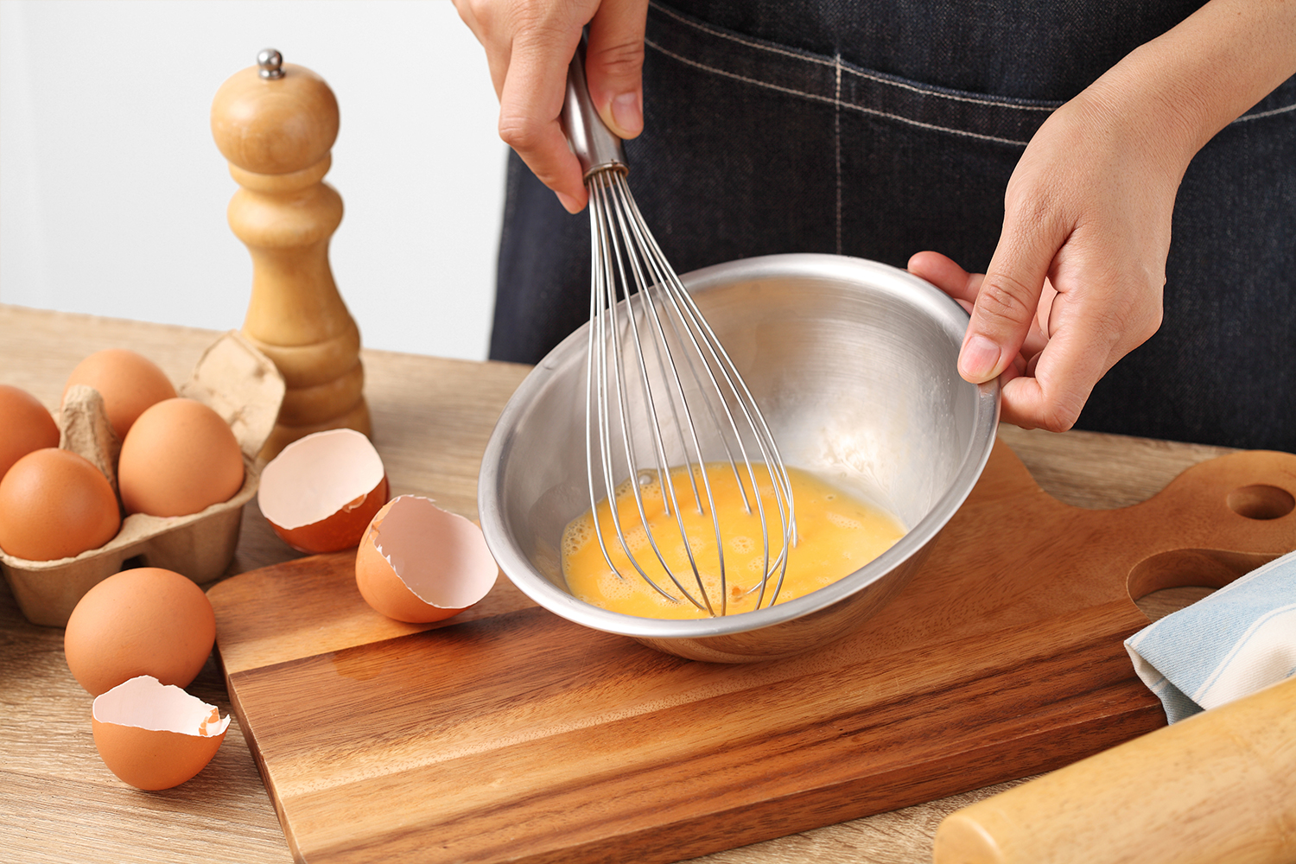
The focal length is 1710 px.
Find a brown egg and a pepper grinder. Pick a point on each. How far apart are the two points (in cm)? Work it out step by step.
Brown egg: at (140, 630), depth ≈ 60.7 cm
Pepper grinder: at (293, 240), depth ≈ 69.8 cm
Gap in the image plane ≈ 15.2 cm
Depth gap = 69.8 - 60.7 = 9.1 cm
Straight-line distance = √(gap in the image plane² + depth gap²) = √(15.2² + 9.1²) = 17.7 cm
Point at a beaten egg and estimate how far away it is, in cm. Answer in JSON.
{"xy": [740, 534], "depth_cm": 65.8}
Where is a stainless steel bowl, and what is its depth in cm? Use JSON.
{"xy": [821, 417], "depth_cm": 71.7}
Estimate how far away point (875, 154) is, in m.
0.79
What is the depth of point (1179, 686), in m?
0.59
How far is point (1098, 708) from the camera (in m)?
0.60
